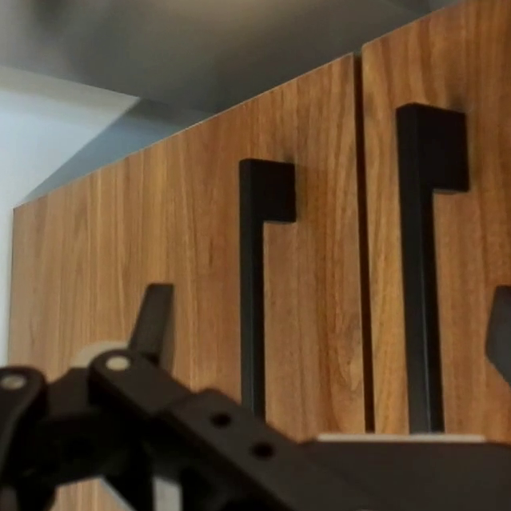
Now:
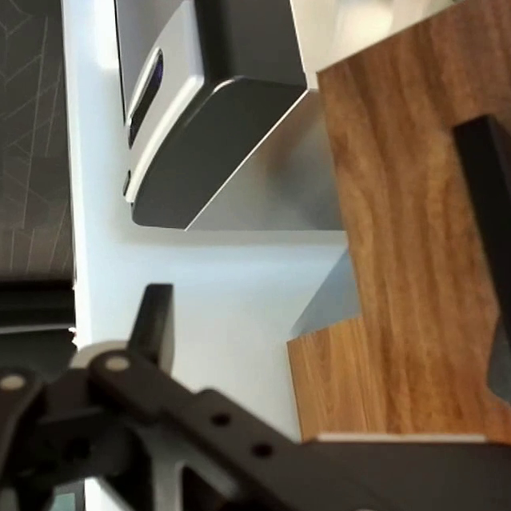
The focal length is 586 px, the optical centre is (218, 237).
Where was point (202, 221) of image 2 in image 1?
out of view
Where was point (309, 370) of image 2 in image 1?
[27, 244]
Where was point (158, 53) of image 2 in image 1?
out of view
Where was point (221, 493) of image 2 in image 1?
on the gripper
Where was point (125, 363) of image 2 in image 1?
on the gripper
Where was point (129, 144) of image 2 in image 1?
out of view
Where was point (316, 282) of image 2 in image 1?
[70, 149]
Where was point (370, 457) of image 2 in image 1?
on the gripper
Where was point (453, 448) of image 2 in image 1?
on the gripper
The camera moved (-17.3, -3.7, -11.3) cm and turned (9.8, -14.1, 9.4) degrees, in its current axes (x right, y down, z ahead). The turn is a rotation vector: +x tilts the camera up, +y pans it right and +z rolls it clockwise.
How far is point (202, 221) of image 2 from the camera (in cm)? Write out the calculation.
Same point in image 1: out of view, so can't triangulate
Depth ≈ 81.7 cm
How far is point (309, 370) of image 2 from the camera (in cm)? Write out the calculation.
Same point in image 1: (27, 244)
Lens distortion: small
Without the rotation = (27, 244) rotated by (-9.8, 14.1, -9.4) degrees = (187, 362)
Parallax in x = 187 − 309 = -122 px
Pixels from centre = 187 − 218 = -31 px
Depth = (focal length × move right − pixels from centre × move ahead) / parallax = (586 × (-17.3) − (-31) × (-11.3)) / (-122) = (-10137.8 − 350.3) / (-122) = -10488.1 / (-122) = 86.0 cm
